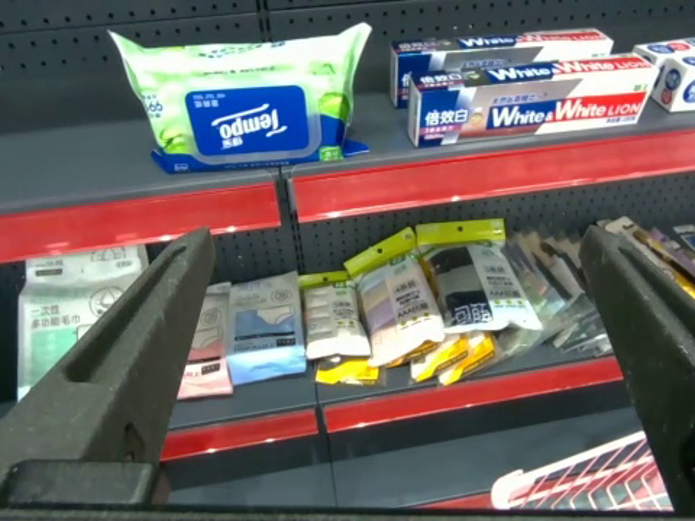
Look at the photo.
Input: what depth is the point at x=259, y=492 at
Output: The distance from the camera to the point at x=259, y=492 is 99.8 centimetres.
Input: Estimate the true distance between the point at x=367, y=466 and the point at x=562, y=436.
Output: Measured point to point, the point at x=367, y=466 and the point at x=562, y=436 are 43.2 centimetres apart.
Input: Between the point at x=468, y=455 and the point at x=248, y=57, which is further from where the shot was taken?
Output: Between the point at x=248, y=57 and the point at x=468, y=455, the one lying at greater depth is the point at x=468, y=455.
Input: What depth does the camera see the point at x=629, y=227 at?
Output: Measured from the camera, the point at x=629, y=227 is 90.7 centimetres away.
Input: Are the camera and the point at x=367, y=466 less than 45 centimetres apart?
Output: no
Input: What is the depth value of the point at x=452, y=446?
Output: The point at x=452, y=446 sits 103.3 centimetres from the camera.
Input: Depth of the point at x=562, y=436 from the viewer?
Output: The depth at the point at x=562, y=436 is 103.4 centimetres.
